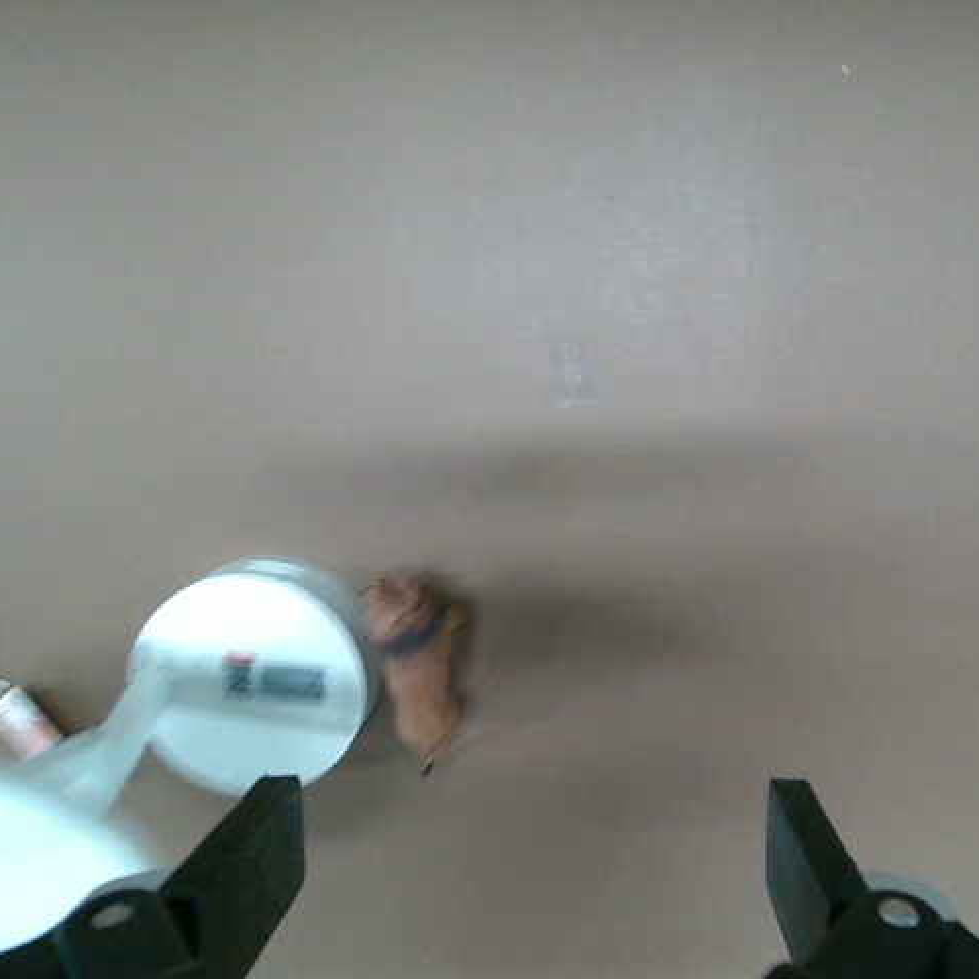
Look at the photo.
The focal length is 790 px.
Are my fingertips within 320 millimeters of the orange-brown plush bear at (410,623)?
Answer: Yes
